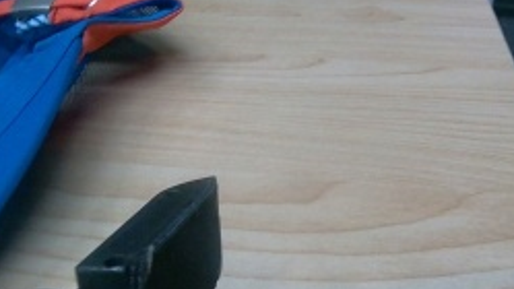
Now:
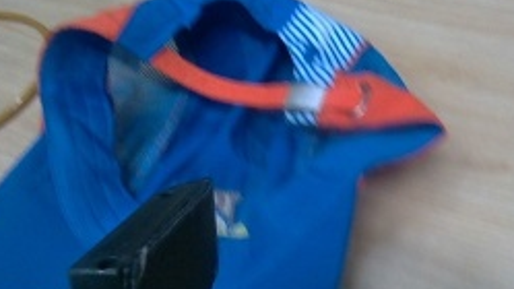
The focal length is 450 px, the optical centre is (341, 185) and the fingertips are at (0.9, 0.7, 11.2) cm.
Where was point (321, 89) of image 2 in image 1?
out of view
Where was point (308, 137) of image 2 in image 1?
[45, 41]
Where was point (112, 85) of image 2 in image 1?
out of view
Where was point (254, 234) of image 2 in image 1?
out of view
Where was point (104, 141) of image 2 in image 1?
out of view
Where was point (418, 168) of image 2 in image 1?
[176, 67]
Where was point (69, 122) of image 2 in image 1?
out of view
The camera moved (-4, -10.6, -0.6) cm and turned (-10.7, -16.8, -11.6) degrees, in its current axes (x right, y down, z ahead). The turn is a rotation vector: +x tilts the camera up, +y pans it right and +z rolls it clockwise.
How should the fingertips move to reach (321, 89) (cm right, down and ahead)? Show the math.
Same point in image 1: out of view, so can't triangulate
Depth ≈ 22.9 cm
Right of the camera = (x - centre x) × depth / focal length = (321 - 341) × 22.9 / 450 = -1.0 cm
Down from the camera = (y - centre y) × depth / focal length = (89 - 185) × 22.9 / 450 = -4.9 cm
From the fingertips = (right, down, depth) - fingertips = (-1.0, -4.9, 22.9) - (0.9, 0.7, 11.2) = (-1.9, -5.6, 11.7) cm
Between the fingers? no
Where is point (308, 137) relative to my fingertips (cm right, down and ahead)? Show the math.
Same point in image 1: (45, 41)
Lens distortion: small
Corrected for the turn = (45, 41) rotated by (10.7, 16.8, 11.6) degrees = (230, -76)
Disparity in y = -76 - 137 = -213 px
Pixels from centre = -76 - 185 = -261 px
Depth = (focal length × move down - pixels from centre × move ahead) / disparity = (450 × (-10.6) - (-261) × (-0.6)) / (-213) = (-4770 - 156.6) / (-213) = -4926.6 / (-213) = 23.1 cm
Right of the camera = (x - centre x) × depth / focal length = (308 - 341) × 23.1 / 450 = -1.7 cm
Down from the camera = (y - centre y) × depth / focal length = (137 - 185) × 23.1 / 450 = -2.5 cm
From the fingertips = (right, down, depth) - fingertips = (-1.7, -2.5, 23.1) - (0.9, 0.7, 11.2) = (-2.6, -3.2, 11.9) cm
Between the fingers? no
